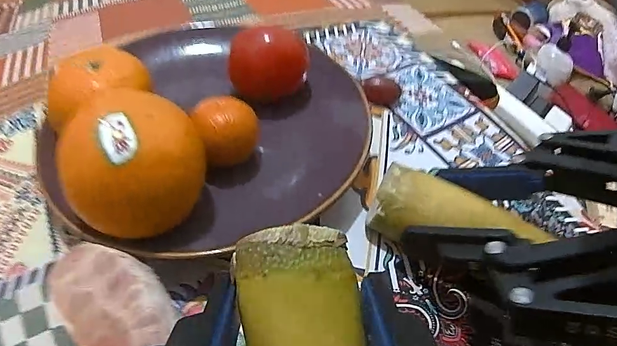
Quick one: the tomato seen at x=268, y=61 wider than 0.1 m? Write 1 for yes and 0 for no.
0
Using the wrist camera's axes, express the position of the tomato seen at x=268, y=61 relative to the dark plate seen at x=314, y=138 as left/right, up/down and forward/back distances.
0.026 m to the left, 0.044 m up and 0.006 m back
